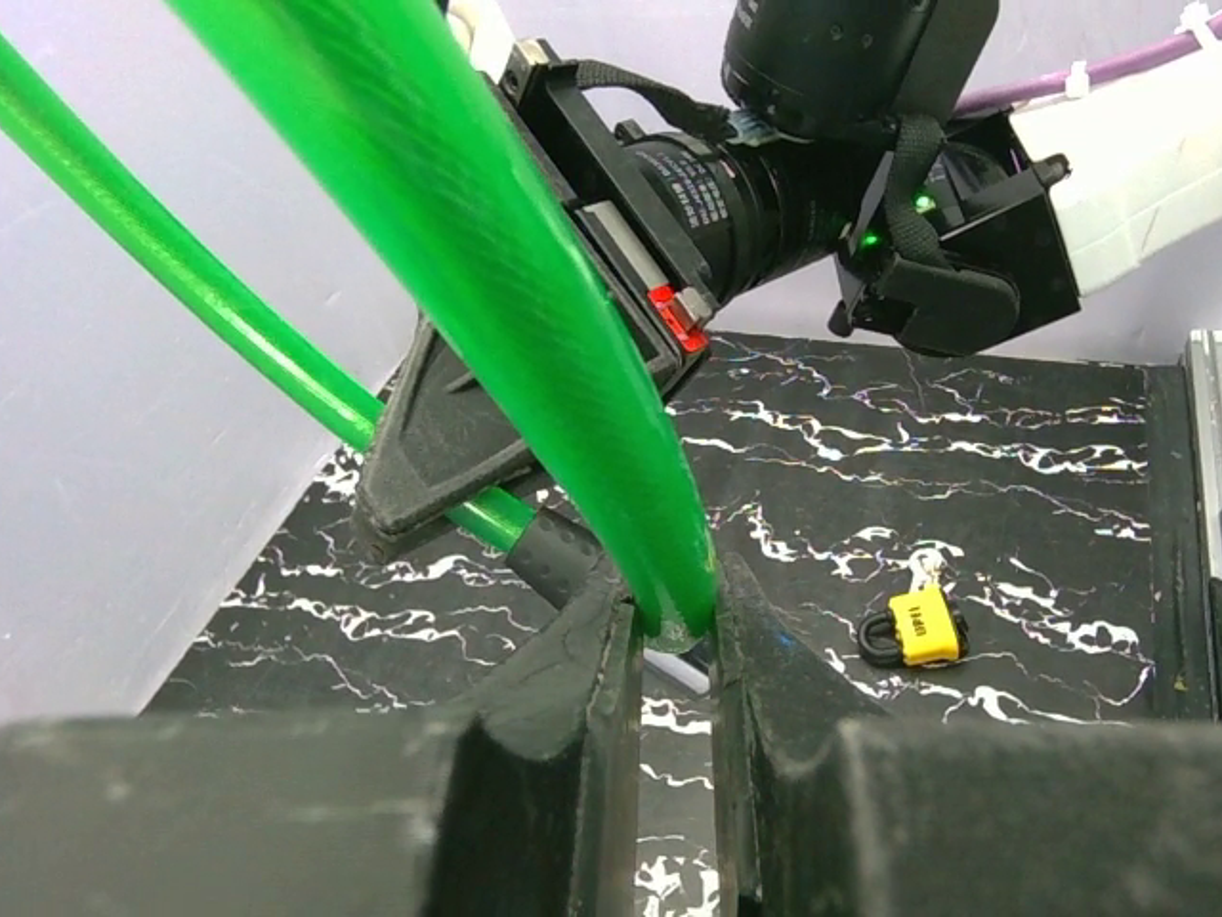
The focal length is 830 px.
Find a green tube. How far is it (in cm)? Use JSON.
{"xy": [352, 71], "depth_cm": 5.1}
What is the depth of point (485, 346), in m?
0.07
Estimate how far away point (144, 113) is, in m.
0.58
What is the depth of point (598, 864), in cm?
6.3
